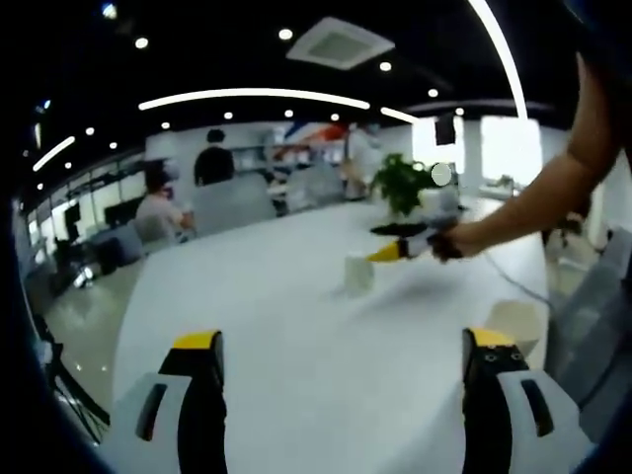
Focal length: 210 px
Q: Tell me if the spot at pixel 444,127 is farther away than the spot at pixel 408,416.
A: Yes
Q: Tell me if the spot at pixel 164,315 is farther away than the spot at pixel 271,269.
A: No
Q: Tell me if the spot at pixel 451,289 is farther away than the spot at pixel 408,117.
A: No
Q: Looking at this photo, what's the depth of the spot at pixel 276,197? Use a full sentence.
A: Seen from the camera, the spot at pixel 276,197 lies at a depth of 1198 mm.
